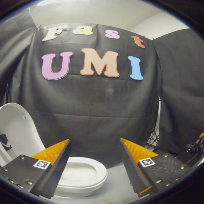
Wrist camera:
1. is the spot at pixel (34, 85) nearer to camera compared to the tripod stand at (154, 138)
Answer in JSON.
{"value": true}
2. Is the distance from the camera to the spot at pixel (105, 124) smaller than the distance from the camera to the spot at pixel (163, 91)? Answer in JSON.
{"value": true}
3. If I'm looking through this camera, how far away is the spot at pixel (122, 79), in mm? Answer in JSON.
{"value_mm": 840}
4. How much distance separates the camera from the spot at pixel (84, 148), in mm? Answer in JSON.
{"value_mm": 752}
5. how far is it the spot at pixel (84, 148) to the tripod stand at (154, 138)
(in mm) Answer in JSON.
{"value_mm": 1021}
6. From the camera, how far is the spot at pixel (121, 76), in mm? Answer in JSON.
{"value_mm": 838}
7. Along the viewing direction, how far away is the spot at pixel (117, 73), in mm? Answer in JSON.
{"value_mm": 823}
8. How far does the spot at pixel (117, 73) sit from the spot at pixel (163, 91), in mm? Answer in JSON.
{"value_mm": 637}
